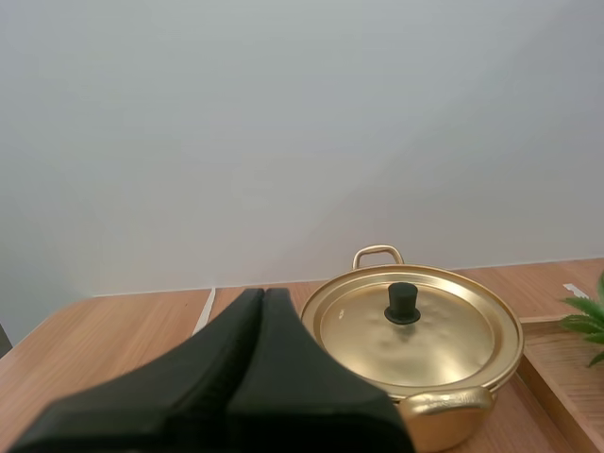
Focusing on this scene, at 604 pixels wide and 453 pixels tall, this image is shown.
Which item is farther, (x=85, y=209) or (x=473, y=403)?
(x=85, y=209)

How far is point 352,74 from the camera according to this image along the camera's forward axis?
1.370 ft

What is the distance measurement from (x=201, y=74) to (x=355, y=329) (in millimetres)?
325

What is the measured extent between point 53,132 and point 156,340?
0.916 feet

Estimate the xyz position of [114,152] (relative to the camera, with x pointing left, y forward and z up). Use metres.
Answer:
(0.239, 0.449, 0.090)

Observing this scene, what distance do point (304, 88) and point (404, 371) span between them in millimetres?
319

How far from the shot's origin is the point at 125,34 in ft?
1.31

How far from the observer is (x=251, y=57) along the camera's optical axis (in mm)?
409

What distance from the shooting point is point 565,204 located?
0.48 metres

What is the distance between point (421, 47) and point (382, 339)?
321 mm

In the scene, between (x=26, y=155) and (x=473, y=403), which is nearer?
(x=473, y=403)

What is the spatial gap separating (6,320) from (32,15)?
16.87 inches

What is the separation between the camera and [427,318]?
295 mm

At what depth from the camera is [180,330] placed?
439 millimetres

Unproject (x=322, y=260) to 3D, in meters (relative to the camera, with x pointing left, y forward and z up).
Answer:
(-0.019, 0.509, -0.049)

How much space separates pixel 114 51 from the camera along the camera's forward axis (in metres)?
0.40

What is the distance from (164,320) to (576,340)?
45.6 centimetres

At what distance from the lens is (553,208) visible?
480mm

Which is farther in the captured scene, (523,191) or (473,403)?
(523,191)

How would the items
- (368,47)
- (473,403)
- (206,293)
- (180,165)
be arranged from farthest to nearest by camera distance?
(206,293), (180,165), (368,47), (473,403)

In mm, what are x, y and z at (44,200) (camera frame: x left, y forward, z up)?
(344, 473, 32)

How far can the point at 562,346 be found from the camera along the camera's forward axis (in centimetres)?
34.5

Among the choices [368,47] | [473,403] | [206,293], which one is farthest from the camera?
[206,293]
